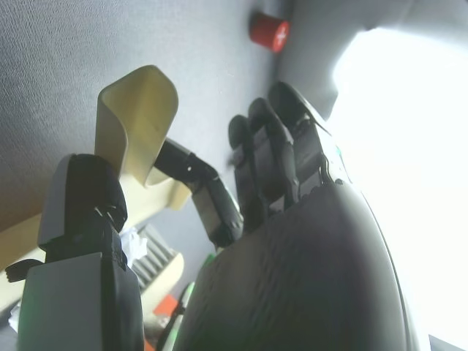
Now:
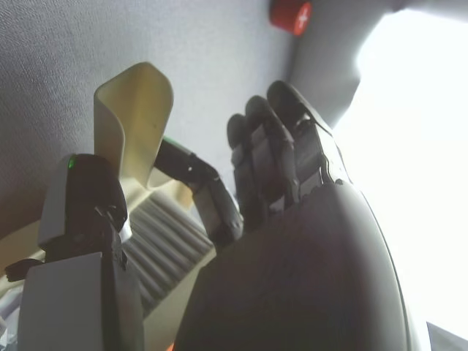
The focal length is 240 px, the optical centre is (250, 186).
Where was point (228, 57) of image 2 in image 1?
[209, 72]
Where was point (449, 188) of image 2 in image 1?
[425, 195]
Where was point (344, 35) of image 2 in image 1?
[321, 51]
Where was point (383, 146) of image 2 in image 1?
[362, 156]
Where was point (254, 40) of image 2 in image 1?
[235, 56]
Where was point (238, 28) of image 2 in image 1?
[218, 45]
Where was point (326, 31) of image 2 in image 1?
[305, 48]
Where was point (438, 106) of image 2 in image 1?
[411, 118]
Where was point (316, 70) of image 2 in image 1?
[296, 84]
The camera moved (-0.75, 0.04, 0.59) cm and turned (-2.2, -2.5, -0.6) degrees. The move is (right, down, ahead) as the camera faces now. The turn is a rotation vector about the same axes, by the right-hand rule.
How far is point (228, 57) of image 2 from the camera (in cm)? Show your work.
In image 1: (209, 72)
Lens distortion: small
Without the rotation = (209, 72) rotated by (2.2, 2.5, 0.6) degrees = (220, 61)
Shift in x = 220 − 228 = -8 px, too small to triangulate
Estimated depth ≈ 22.2 cm
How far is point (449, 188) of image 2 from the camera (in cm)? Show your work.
In image 1: (425, 195)
Lens distortion: small
Without the rotation = (425, 195) rotated by (2.2, 2.5, 0.6) degrees = (441, 188)
Shift in x = 441 − 449 = -8 px, too small to triangulate
Estimated depth ≈ 35.1 cm
